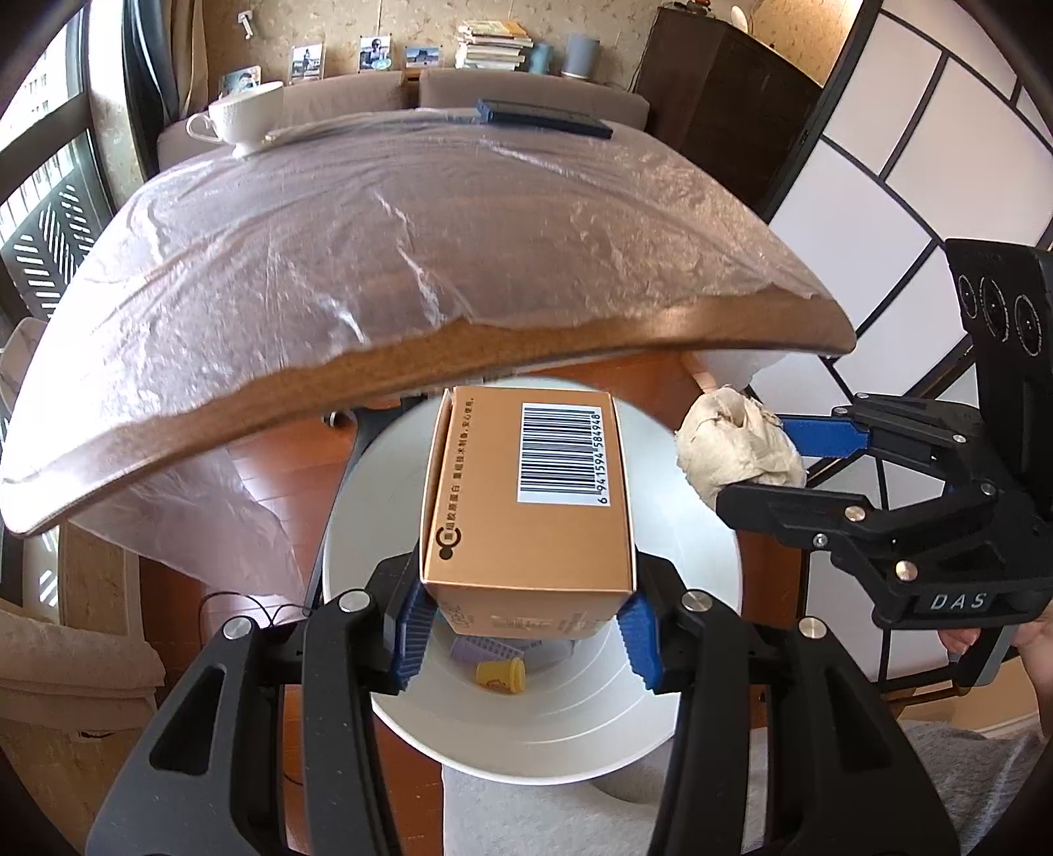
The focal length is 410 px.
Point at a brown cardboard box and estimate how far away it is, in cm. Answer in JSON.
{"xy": [524, 527], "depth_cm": 8.3}
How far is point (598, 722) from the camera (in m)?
0.228
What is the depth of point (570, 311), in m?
0.197
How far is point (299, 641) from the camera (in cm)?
6.7
